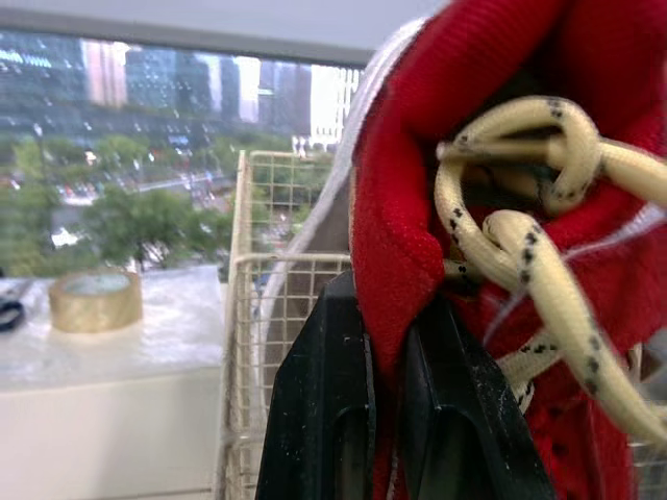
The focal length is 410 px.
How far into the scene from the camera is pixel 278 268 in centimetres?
20.7

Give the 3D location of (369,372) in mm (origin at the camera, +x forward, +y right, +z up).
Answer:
(62, 5, -18)

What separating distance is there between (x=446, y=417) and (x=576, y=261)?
3.0 cm

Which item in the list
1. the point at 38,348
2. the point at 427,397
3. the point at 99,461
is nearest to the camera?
the point at 427,397

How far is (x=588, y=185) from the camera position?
0.06 m

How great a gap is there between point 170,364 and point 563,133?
0.43 metres

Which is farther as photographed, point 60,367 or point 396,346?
point 60,367

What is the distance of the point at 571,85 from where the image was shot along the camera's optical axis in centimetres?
6.7

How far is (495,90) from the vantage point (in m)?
0.07

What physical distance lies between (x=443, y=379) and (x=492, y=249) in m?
0.02

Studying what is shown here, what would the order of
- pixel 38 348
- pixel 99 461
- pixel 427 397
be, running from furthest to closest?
pixel 38 348 > pixel 99 461 > pixel 427 397

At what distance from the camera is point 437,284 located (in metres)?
0.06

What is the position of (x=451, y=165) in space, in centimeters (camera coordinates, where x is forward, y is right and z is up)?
(7.2, 2.0, 1.5)

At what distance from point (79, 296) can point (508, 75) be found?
1.698ft

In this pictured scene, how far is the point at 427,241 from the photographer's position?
6.3cm

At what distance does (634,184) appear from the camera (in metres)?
0.06

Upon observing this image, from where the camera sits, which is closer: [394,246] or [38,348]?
[394,246]

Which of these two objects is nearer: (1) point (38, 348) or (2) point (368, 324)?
(2) point (368, 324)

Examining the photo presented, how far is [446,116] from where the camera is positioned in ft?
0.22

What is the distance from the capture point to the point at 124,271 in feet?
1.72

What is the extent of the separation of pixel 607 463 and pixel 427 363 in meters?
0.07

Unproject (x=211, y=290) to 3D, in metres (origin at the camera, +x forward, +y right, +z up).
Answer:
(0.578, -0.178, -0.054)
